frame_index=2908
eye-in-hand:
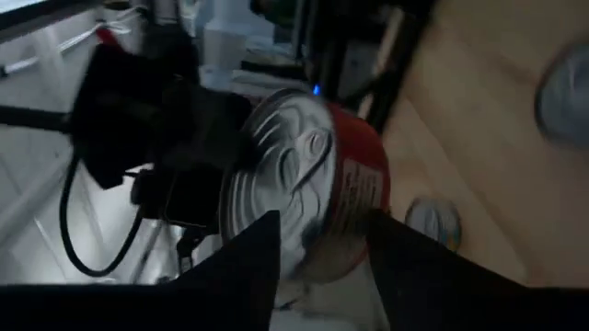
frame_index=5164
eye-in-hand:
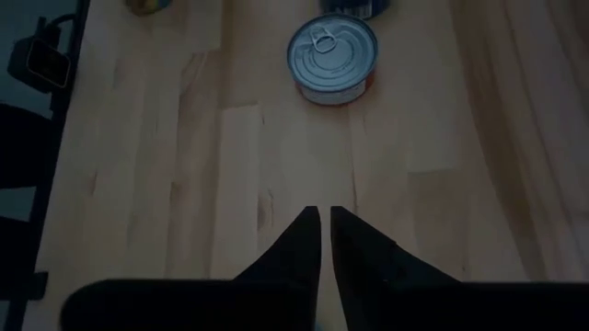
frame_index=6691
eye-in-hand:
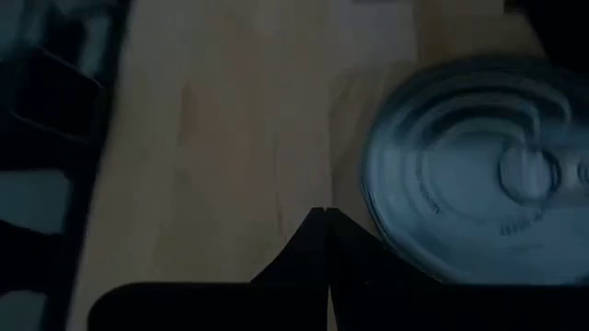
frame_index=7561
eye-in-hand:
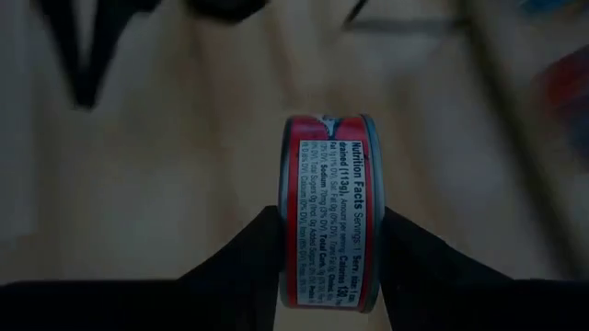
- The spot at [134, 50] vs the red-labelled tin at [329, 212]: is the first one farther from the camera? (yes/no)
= yes
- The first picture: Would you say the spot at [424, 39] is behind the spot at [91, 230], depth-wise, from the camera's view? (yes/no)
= no
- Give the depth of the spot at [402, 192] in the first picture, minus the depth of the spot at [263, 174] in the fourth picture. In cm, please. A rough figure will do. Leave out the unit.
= 28
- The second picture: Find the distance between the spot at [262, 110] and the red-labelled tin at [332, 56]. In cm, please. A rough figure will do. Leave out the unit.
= 9
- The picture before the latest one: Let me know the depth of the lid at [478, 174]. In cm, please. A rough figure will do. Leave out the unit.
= 12
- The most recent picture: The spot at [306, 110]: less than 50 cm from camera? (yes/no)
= yes
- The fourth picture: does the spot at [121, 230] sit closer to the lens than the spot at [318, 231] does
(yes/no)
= no
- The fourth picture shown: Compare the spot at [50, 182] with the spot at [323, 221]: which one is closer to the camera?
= spot at [323, 221]
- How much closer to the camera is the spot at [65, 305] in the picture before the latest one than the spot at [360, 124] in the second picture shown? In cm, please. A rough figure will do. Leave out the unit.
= 12
